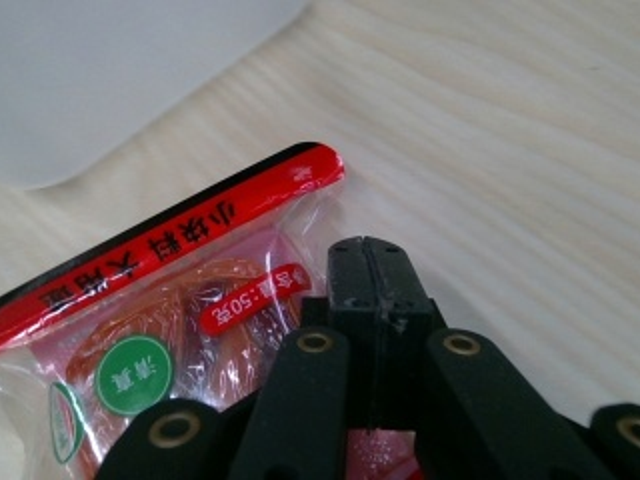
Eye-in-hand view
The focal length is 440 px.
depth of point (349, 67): 15.8 cm
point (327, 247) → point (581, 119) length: 10.3 cm
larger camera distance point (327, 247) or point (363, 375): point (327, 247)
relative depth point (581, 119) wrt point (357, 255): 5.3 cm
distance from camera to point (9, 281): 13.0 cm
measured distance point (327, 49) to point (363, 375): 12.8 cm
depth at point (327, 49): 16.2 cm
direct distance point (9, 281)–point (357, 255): 10.8 cm
